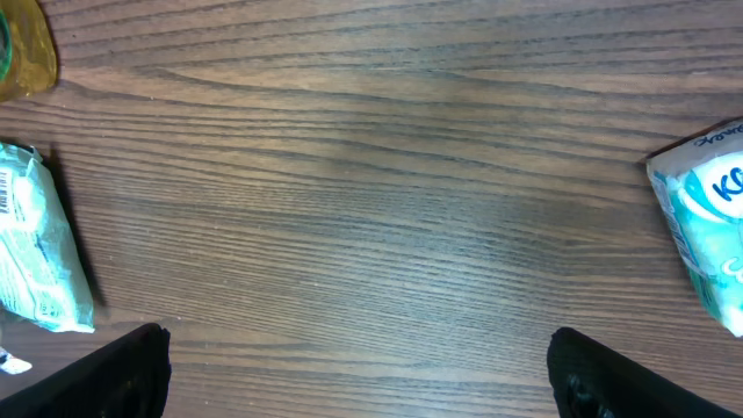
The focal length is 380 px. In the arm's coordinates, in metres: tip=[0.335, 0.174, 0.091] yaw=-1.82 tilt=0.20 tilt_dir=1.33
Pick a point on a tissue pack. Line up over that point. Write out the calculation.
Tissue pack: pixel (708, 232)
Spot straight below the gripper: (408, 197)
Error right in the picture ~ 0.110 m
Error up in the picture ~ 0.009 m (measured parallel to the ground, though from here the point appears below the landing spot)
Picture right, in the arm's axes = (cos(yaw), sin(yaw)) = (cos(-1.82), sin(-1.82)) = (-0.247, -0.969)
Picture up, in the arm's axes = (-sin(yaw), cos(yaw)) = (0.969, -0.247)
Move = error right * picture right + error up * picture up = 0.110 * (-0.247, -0.969) + 0.009 * (0.969, -0.247) = (-0.018, -0.109) m
Target = tip + move = (0.335, 0.174) + (-0.018, -0.109) = (0.317, 0.065) m
Length of the move = sqrt((-0.018)**2 + (-0.109)**2) = 0.110 m
Lined up to begin with (within 0.02 m)? 0.110 >= 0.02, so no
